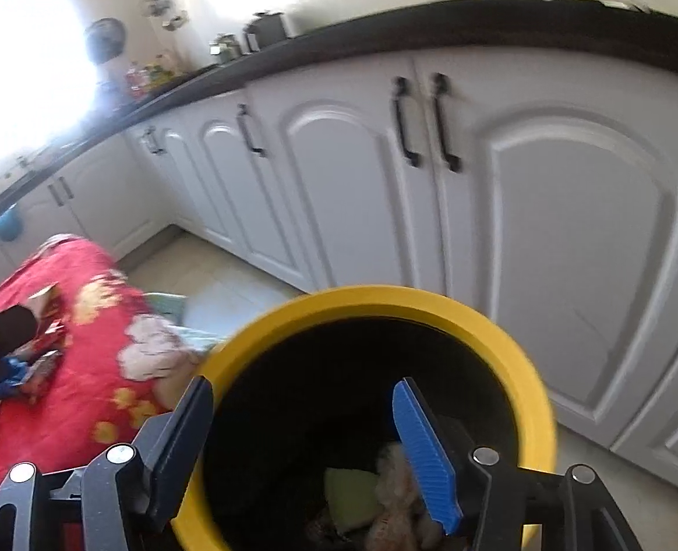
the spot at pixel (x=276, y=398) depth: 319 mm
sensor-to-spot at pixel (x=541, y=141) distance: 324 mm
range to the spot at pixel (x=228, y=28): 1299 mm
